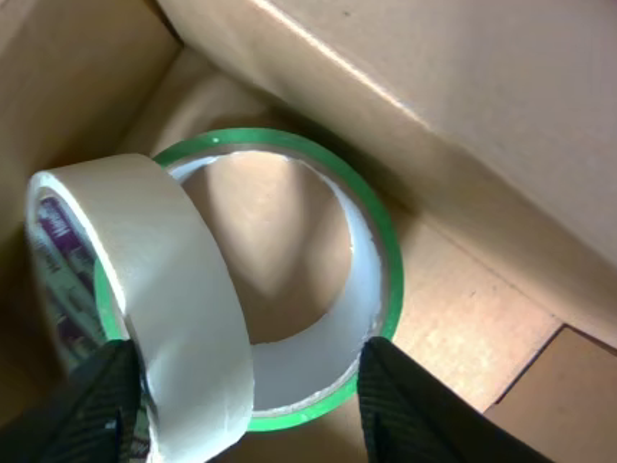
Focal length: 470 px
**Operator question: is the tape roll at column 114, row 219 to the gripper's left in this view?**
Yep.

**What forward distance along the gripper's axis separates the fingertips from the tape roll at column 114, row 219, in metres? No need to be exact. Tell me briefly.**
The tape roll at column 114, row 219: 0.02 meters.

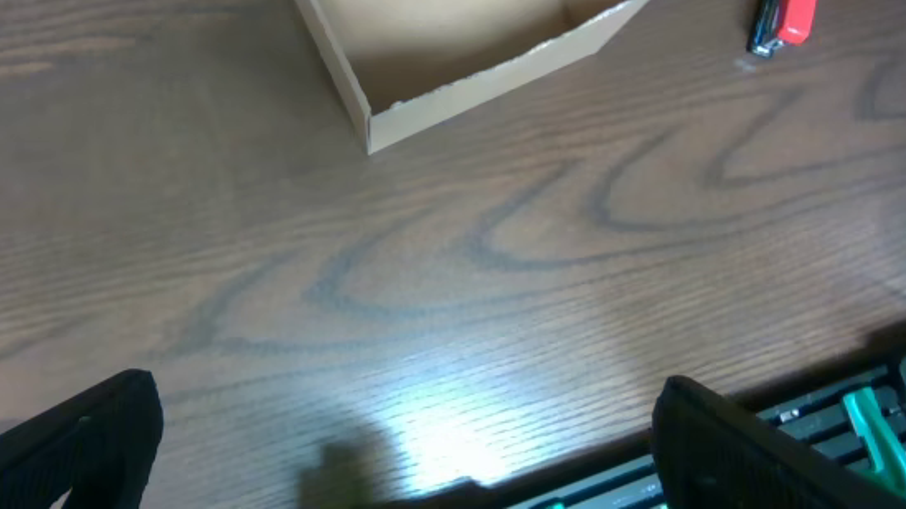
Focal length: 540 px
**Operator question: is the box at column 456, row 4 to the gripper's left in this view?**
Nope.

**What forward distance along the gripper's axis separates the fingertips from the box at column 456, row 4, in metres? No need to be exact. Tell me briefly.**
The box at column 456, row 4: 0.37 meters.

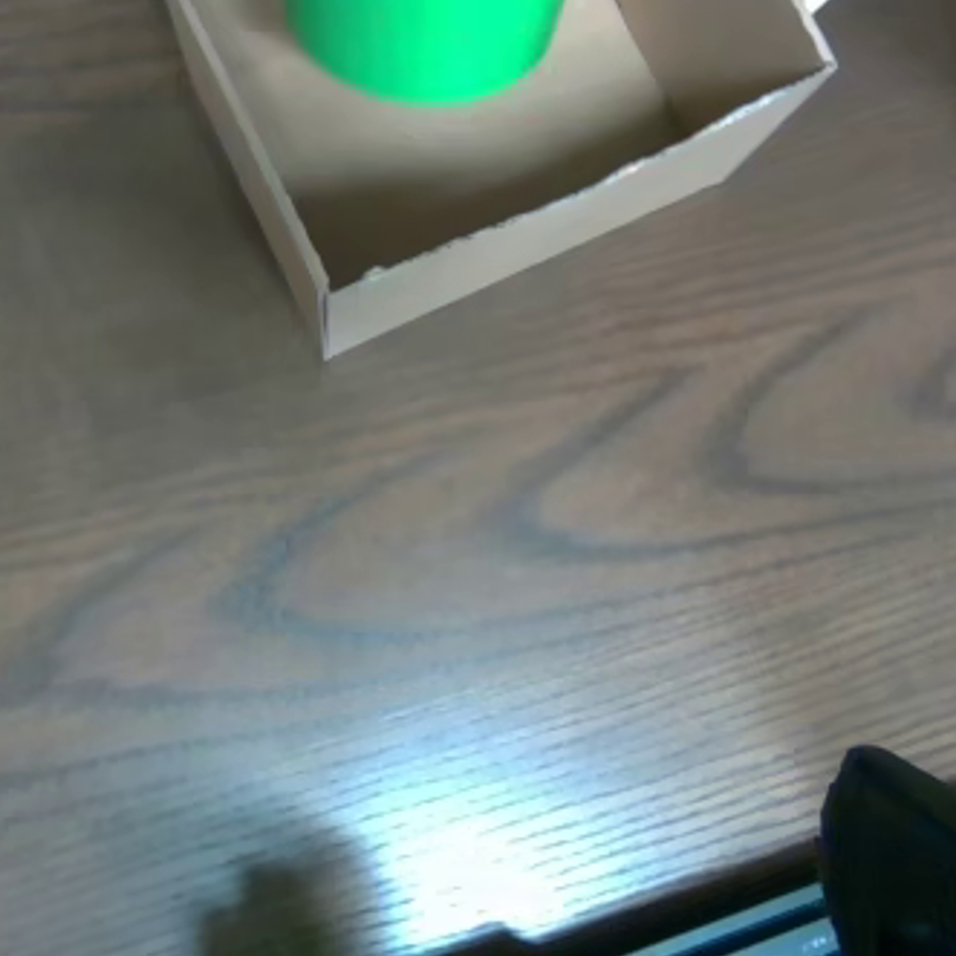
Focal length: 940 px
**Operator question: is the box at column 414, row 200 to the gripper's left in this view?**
Nope.

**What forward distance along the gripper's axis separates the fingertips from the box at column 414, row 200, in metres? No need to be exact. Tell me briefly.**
The box at column 414, row 200: 0.34 meters.

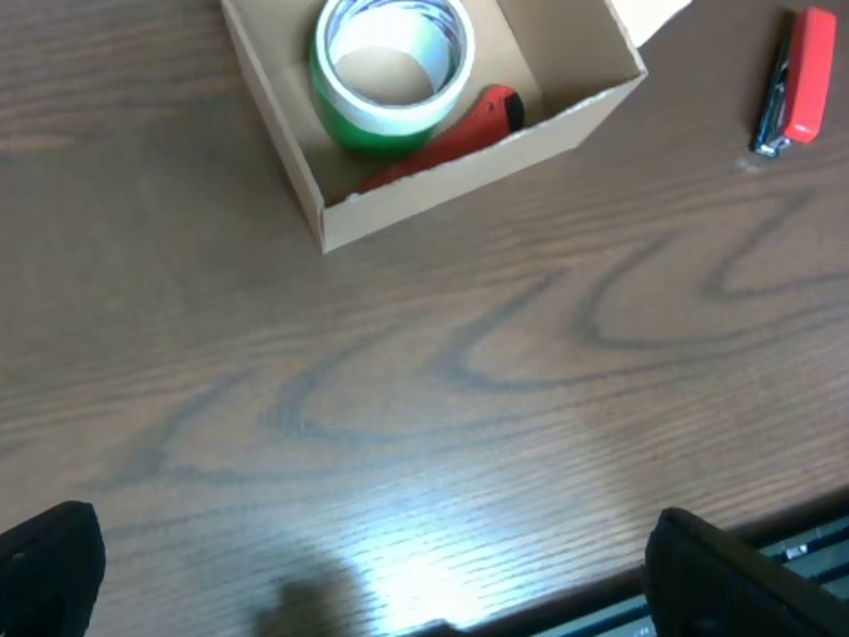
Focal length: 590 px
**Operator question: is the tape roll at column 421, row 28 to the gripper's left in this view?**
Nope.

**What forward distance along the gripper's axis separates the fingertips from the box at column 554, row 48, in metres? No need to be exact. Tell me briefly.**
The box at column 554, row 48: 0.35 meters.

